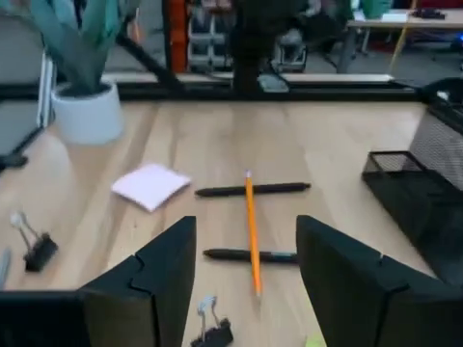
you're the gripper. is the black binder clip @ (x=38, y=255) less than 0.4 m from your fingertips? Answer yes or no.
Yes
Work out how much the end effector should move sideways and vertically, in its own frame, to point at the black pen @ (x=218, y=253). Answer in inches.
left: 0.3, down: 4.7
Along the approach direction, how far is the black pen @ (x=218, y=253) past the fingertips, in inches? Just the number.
6.2
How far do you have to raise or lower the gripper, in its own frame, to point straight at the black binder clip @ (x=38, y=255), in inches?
down: 4.6
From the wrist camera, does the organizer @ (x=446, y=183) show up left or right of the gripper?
right
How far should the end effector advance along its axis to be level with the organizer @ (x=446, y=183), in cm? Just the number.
22.0
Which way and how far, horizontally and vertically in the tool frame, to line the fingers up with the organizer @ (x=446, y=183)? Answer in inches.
right: 9.6, down: 2.8
